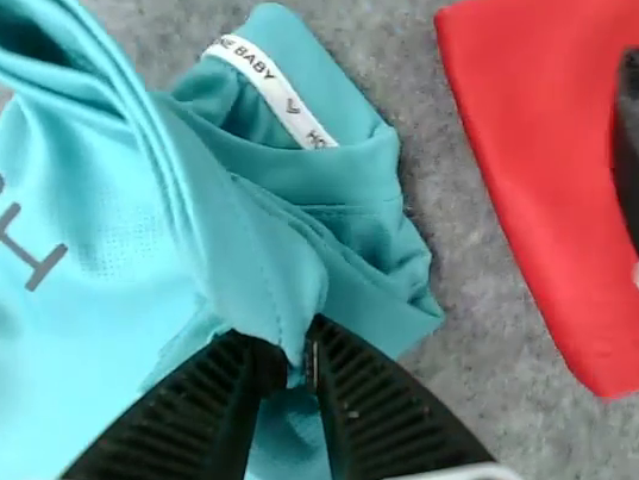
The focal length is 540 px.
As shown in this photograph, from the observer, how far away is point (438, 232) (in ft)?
0.663

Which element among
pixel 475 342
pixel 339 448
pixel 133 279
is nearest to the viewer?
pixel 339 448

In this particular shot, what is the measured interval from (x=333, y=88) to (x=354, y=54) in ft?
0.046

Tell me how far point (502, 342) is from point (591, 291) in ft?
0.126

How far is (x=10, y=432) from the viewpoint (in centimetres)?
17.2

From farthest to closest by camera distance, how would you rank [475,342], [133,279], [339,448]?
[475,342]
[133,279]
[339,448]

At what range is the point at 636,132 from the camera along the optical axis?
113mm

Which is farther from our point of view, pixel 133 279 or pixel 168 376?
pixel 133 279

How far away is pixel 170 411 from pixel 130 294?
0.072 meters

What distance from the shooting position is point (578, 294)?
0.189 metres

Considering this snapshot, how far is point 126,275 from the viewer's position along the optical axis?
0.514 feet

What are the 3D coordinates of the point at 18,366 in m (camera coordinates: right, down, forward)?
(-0.094, 0.040, 0.169)

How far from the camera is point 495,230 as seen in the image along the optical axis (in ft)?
0.675

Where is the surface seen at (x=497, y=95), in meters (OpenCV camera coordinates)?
(0.060, -0.049, 0.184)

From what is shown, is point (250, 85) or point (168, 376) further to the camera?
point (250, 85)

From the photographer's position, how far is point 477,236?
204 mm

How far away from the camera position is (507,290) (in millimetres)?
208

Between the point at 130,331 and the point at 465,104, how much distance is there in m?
0.132

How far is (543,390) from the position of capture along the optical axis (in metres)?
0.214

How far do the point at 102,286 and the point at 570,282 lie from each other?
153 millimetres

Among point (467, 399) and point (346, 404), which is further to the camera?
point (467, 399)

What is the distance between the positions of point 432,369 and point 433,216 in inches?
2.32

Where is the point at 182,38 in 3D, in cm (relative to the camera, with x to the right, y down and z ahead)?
(-4.7, -6.9, 18.6)
